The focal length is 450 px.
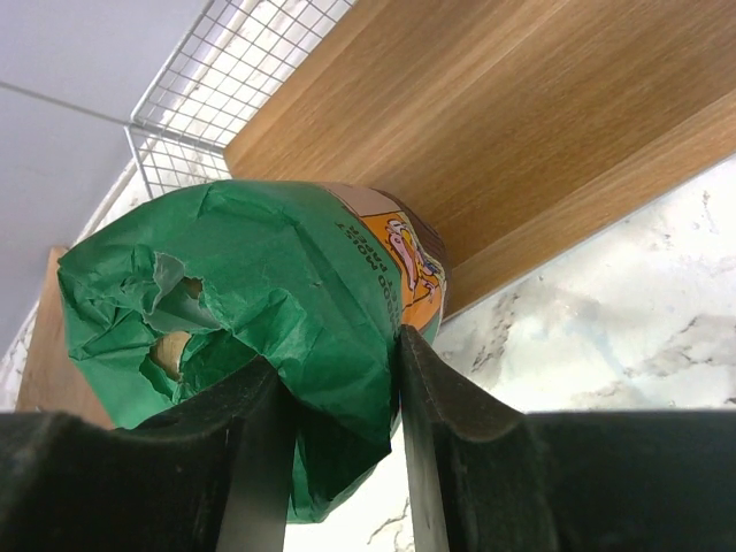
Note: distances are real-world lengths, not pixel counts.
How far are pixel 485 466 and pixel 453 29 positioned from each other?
242 millimetres

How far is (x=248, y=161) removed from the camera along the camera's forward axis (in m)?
0.32

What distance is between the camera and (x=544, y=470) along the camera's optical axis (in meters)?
0.03

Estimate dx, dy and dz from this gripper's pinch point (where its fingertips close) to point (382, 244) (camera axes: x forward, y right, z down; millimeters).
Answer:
(6, 10, -31)

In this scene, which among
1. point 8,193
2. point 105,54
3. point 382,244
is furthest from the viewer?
point 8,193

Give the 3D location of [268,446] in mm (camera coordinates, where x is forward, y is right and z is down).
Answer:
(93, -21, 35)

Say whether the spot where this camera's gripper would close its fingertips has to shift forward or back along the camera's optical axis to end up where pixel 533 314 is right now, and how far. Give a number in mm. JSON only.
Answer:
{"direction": "forward", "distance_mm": 73}

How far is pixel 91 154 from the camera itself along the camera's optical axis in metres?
0.41

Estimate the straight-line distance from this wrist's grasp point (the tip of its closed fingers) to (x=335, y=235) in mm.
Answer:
36

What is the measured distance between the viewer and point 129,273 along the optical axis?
0.423 feet

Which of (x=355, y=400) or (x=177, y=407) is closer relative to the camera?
(x=177, y=407)

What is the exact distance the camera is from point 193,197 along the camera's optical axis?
0.420 ft

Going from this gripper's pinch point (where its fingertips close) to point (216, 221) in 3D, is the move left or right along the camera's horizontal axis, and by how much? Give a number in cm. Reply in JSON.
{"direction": "left", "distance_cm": 3.7}

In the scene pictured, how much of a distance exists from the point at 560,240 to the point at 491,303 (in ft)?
0.16

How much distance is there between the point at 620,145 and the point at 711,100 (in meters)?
0.03

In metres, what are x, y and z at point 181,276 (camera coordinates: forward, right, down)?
(0.122, -0.052, 0.000)

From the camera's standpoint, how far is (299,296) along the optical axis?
0.11m

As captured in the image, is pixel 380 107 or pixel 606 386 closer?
pixel 606 386

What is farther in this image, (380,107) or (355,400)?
(380,107)

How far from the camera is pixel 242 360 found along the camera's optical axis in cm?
14.6

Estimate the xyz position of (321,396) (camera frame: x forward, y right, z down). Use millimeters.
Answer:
(116, -13, 30)

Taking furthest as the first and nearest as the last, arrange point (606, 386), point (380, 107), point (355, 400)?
point (380, 107) → point (606, 386) → point (355, 400)

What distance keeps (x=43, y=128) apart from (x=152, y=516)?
1.382 ft

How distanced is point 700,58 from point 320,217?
16.5 cm

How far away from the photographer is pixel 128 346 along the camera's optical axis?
0.471 ft

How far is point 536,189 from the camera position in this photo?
209 millimetres

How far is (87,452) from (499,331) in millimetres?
212
